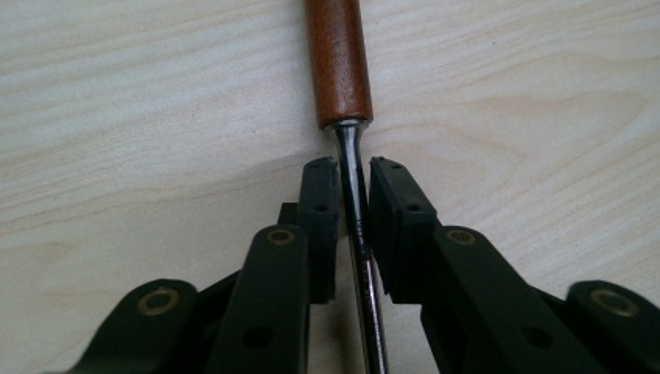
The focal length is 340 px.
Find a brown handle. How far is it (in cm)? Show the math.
Position in the image: (340, 75)
Edge pixels: (312, 64), (365, 58)
Size in the image = sqrt((365 - 312)**2 + (64 - 58)**2) = 53 px
Physical size ~ 1.5 cm
Distance = focal length * physical size / size in the image = 340 * 1.5 / 53 = 9.6 cm
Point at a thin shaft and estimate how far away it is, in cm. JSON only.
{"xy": [347, 130], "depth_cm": 9.3}
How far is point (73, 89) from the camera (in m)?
0.11
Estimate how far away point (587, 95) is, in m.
0.13
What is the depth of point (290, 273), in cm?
6.2
